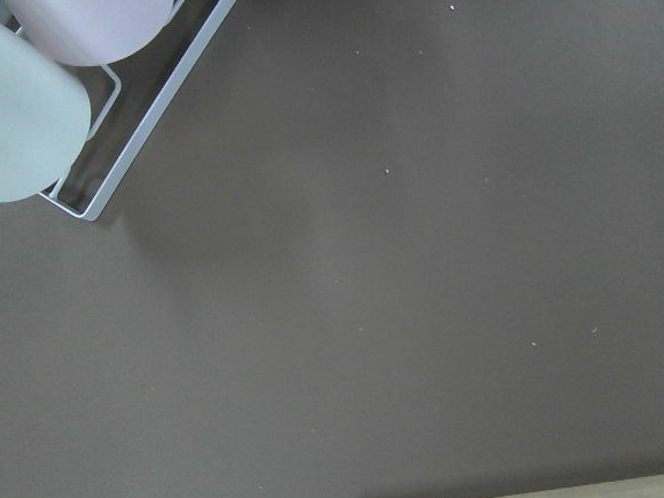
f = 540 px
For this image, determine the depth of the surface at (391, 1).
342 mm
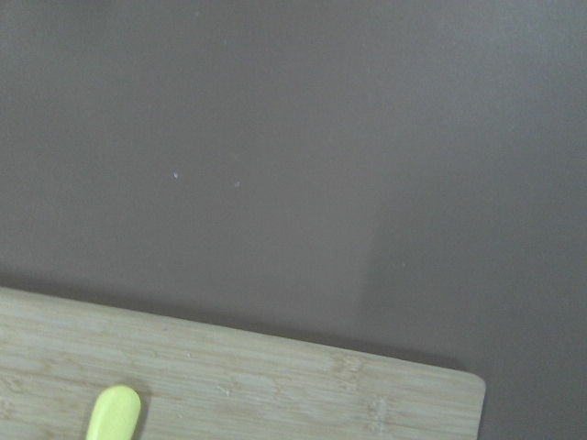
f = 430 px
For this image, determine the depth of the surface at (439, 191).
273 mm
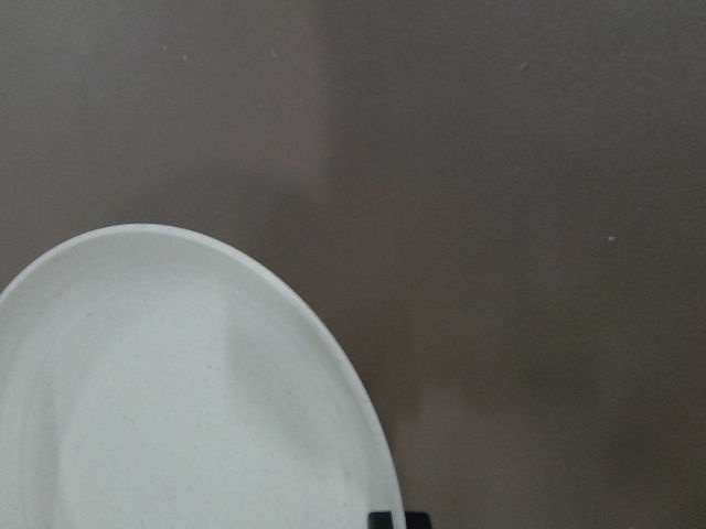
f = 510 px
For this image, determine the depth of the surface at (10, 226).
314 mm
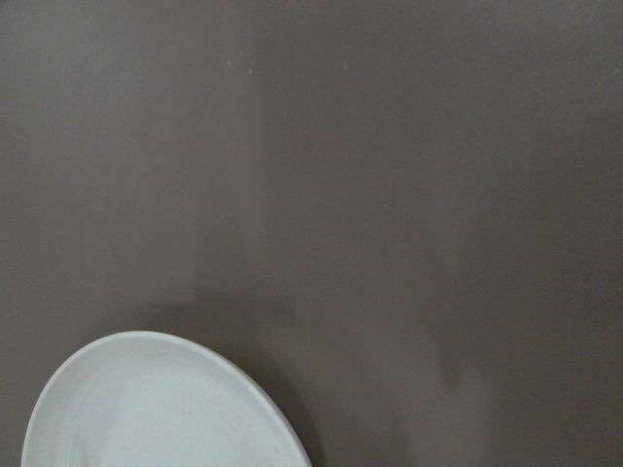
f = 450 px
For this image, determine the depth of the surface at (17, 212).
306 mm
